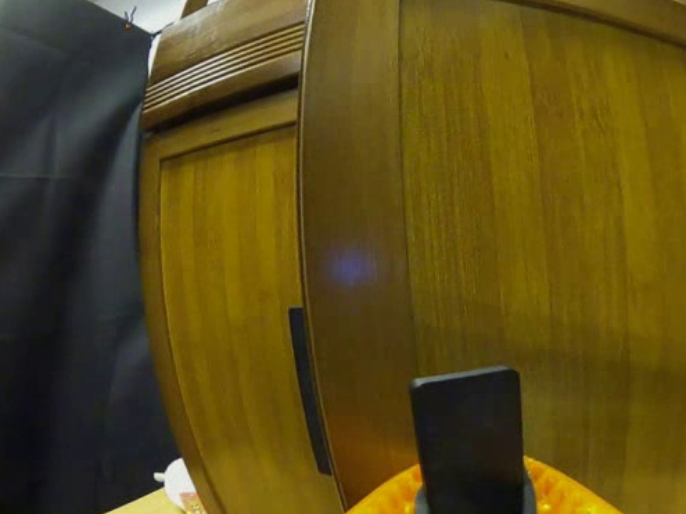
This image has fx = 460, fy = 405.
Query: If you measured straight from pixel column 93, row 237 to pixel column 162, row 225 with a ruler, what would you get, in mm? Roughly is fine.
Result: 886
Query: Determine whether pixel column 462, row 295 is located at a distance greater than 90 mm from the camera. (yes/no)
Result: yes
Query: Distance of pixel column 265, row 396 from the lens, in mm? Roughly is fine.
Result: 383
Query: How far from the camera would you say pixel column 343, row 139 is, in mm? Roughly is fine.
Result: 151
Query: Determine the distance from pixel column 265, row 396 to pixel column 579, row 273. Measure in mm. Roughly is fine.
Result: 312
Query: Give me the depth of pixel column 162, row 225. Measure in mm. Roughly is fine.
Result: 447
Query: Pixel column 579, row 273 — depth, in mm? Roughly is fine.
Result: 159
Query: Estimate the distance between the camera and pixel column 243, row 459. Measure in mm. Roughly is fine.
Result: 414
